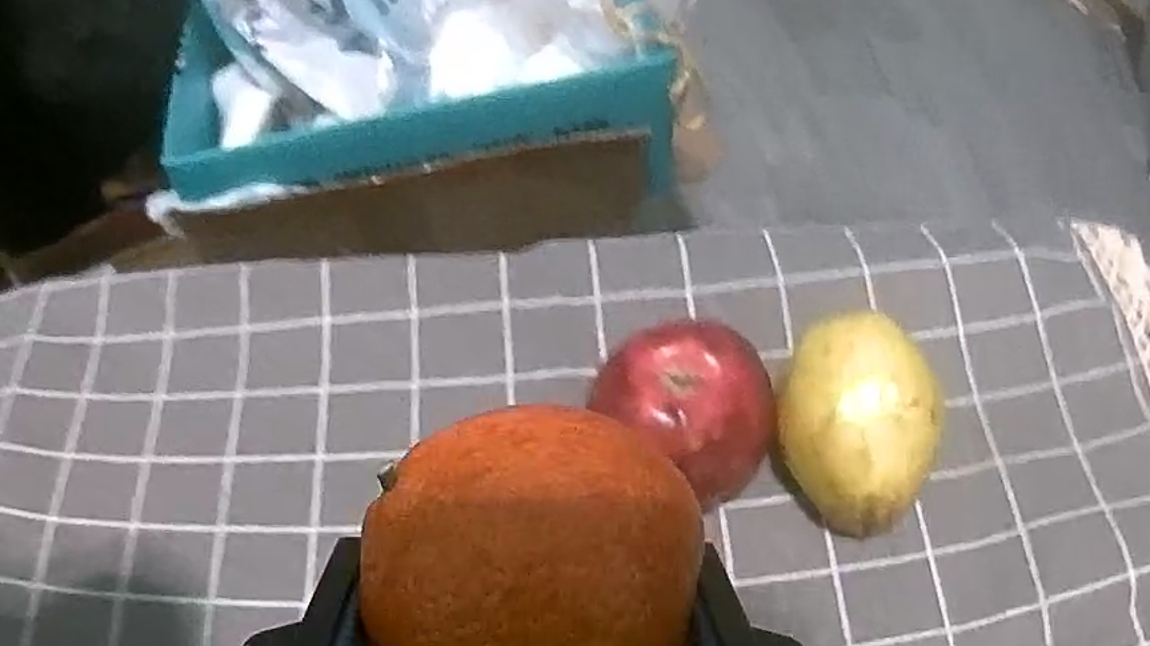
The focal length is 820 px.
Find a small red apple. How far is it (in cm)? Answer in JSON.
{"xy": [688, 385], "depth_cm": 27.6}
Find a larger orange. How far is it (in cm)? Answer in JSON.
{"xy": [532, 548], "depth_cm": 8.9}
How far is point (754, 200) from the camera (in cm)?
92.9
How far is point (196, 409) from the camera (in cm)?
35.0
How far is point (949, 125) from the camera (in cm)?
100.1
